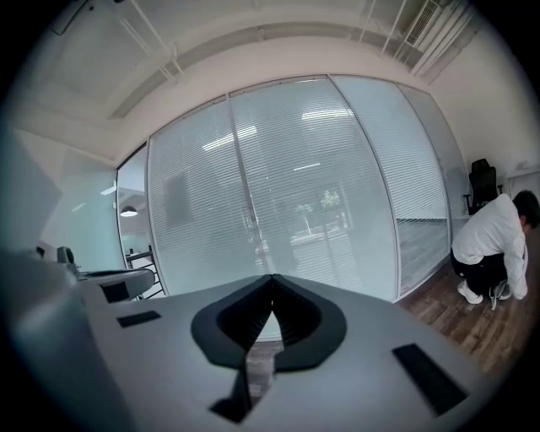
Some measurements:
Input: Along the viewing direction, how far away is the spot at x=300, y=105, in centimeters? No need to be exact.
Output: 96
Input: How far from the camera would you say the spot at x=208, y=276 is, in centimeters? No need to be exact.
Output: 100
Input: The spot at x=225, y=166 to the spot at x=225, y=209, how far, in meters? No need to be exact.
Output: 0.37
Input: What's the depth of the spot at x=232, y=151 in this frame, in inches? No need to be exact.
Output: 40
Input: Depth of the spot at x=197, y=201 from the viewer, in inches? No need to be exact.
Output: 41
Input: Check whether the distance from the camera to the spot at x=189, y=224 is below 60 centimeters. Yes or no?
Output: no
